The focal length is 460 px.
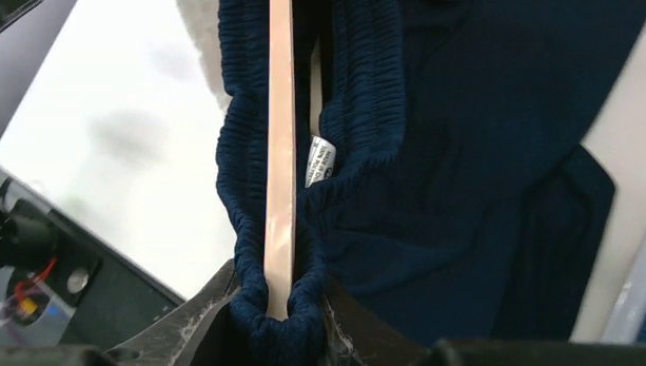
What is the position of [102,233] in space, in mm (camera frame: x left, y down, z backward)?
(277, 63, -546)

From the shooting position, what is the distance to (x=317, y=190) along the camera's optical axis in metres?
0.138

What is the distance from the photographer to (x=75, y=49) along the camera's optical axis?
2.239 ft

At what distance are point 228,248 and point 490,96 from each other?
28.8 cm

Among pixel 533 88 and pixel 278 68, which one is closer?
pixel 278 68

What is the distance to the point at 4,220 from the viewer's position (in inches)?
18.61

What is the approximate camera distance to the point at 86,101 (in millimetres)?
635

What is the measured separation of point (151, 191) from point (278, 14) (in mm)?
447

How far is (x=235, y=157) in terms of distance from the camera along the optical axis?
143 millimetres

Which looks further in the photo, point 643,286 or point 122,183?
point 122,183

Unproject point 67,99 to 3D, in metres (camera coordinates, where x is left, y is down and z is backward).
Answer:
(0.380, -0.124, -0.651)

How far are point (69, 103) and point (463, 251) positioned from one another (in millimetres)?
596

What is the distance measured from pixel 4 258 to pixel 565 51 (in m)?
0.609

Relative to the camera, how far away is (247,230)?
0.121m

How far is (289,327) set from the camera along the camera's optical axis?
3.56 inches

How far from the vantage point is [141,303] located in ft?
1.605

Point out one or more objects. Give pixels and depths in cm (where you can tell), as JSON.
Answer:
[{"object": "wooden hanger", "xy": [279, 117]}, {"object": "dark navy shorts", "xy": [473, 169], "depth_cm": 36.4}, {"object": "small white label", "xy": [320, 160], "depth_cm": 15.7}]

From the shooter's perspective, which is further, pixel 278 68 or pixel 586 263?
pixel 586 263
